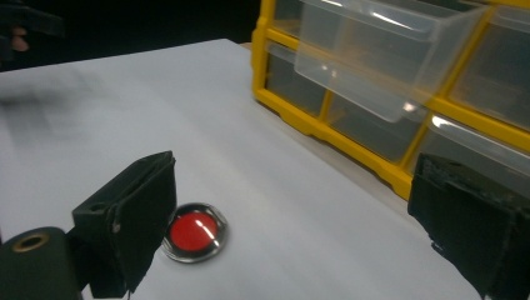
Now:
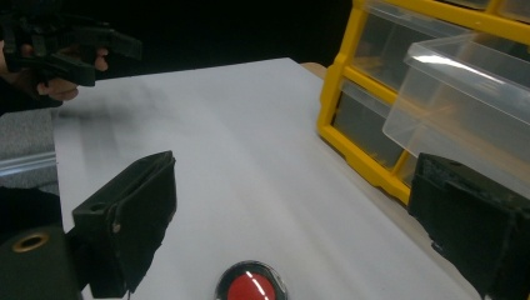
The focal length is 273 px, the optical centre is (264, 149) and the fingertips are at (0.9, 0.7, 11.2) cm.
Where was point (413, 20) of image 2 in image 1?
out of view
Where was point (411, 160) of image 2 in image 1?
[337, 103]
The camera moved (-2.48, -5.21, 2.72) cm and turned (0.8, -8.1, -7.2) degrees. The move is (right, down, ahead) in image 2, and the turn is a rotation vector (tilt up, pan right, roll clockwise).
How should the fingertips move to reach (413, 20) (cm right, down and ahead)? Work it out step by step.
In image 1: out of view, so can't triangulate
Depth ≈ 26.6 cm
Right of the camera ≈ 14.7 cm
Down from the camera ≈ -12.7 cm
Offset = (right, down, depth) - fingertips = (14.7, -12.7, 26.6) - (0.9, 0.7, 11.2) = (13.8, -13.4, 15.4) cm
Between the fingers? no
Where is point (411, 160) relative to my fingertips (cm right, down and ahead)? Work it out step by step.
In image 1: (337, 103)
Lens distortion: small
With the camera's turn undone = (337, 103) rotated by (-0.8, 8.1, 7.2) degrees = (385, 117)
Parallax in y = 117 - 160 = -43 px
Pixels from centre = 117 - 149 = -32 px
Depth = (focal length · move down - pixels from centre · move ahead) / parallax = (273 · (-5.21) - (-32) · 2.72) / (-43) = (-1422.33 - (-87.04)) / (-43) = -1335.29 / (-43) = 31.1 cm
Right of the camera ≈ 16.9 cm
Down from the camera ≈ 1.3 cm
Offset = (right, down, depth) - fingertips = (16.9, 1.3, 31.1) - (0.9, 0.7, 11.2) = (16.0, 0.6, 19.9) cm
Between the fingers? no
